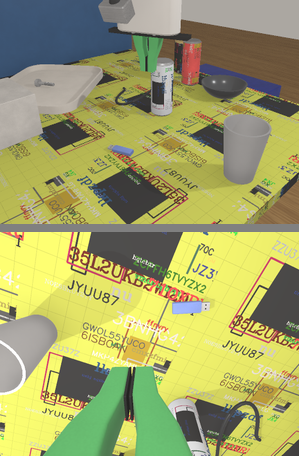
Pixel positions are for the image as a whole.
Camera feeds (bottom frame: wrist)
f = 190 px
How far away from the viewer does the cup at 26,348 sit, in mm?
about 203 mm

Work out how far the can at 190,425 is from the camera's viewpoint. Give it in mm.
about 281 mm

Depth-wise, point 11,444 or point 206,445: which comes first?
point 206,445

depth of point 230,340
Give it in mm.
about 293 mm

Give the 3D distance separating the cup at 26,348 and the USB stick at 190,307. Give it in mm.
about 206 mm

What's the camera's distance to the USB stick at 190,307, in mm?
about 262 mm

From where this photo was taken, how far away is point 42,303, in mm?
about 267 mm

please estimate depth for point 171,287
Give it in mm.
about 258 mm

